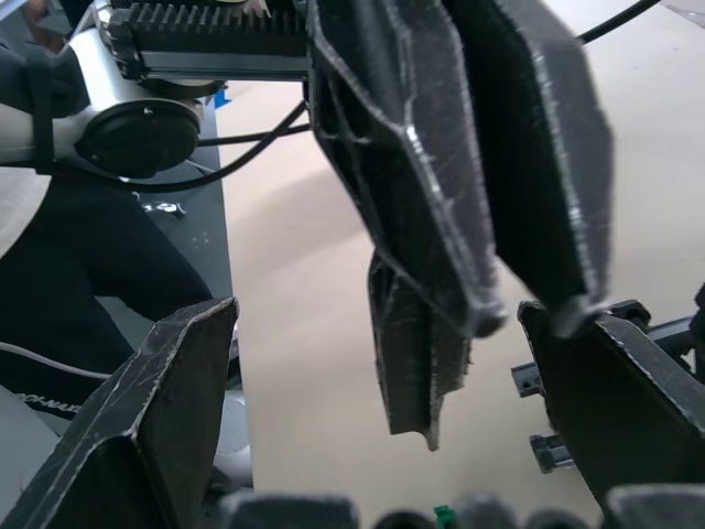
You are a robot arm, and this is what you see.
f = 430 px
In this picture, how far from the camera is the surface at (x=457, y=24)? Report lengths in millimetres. I'd say 63 millimeters.
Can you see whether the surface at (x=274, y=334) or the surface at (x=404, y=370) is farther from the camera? The surface at (x=274, y=334) is further.
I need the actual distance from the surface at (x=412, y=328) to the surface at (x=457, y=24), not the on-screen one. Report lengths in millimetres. Close to 46 millimeters.
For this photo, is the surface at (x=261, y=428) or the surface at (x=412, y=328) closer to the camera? The nearer one is the surface at (x=412, y=328).
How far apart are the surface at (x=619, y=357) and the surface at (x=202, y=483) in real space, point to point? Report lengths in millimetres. They're about 72 millimeters apart.
